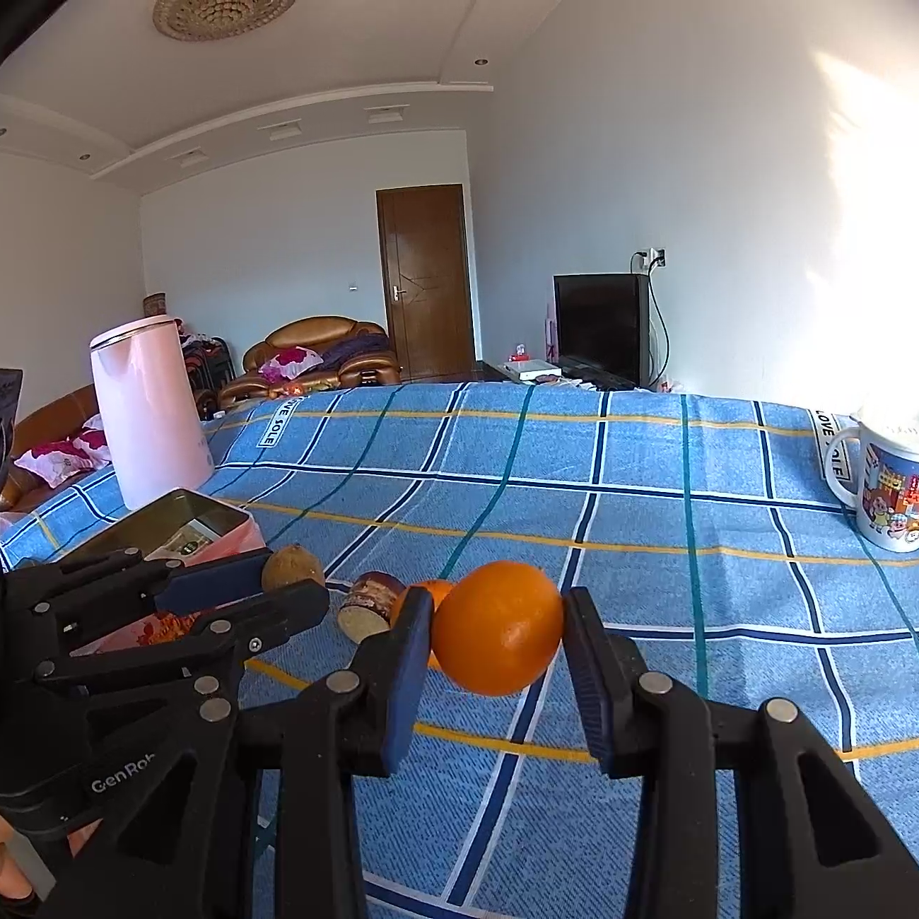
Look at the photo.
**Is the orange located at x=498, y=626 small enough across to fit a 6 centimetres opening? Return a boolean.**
True

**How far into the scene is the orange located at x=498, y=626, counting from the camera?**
0.105 metres.

